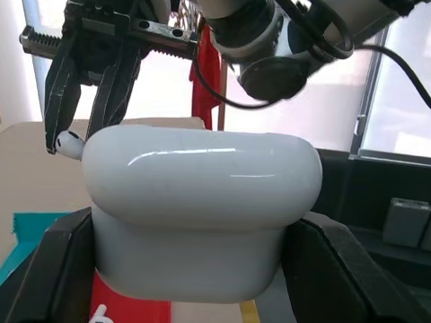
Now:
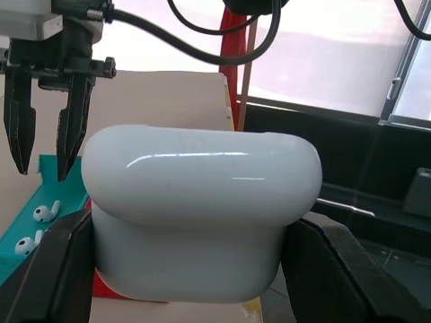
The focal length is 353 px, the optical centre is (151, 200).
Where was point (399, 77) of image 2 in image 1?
[363, 114]
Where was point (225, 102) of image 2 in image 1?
hidden
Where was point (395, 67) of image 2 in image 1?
[358, 105]
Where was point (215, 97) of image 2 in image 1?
hidden
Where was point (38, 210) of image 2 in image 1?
hidden
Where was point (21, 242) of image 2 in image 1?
out of view
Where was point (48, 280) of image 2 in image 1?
on the gripper
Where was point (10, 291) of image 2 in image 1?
on the gripper
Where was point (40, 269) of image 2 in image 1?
on the gripper
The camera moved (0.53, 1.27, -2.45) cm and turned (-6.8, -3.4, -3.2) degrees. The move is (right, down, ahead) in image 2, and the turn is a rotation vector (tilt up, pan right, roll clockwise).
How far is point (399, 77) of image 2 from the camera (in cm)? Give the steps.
Match in image 1: (363, 114)
Lens distortion: too large to triangulate
Estimated depth ≈ 119.4 cm
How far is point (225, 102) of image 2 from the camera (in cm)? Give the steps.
Match in image 1: hidden, so can't triangulate
Estimated depth ≈ 57.9 cm
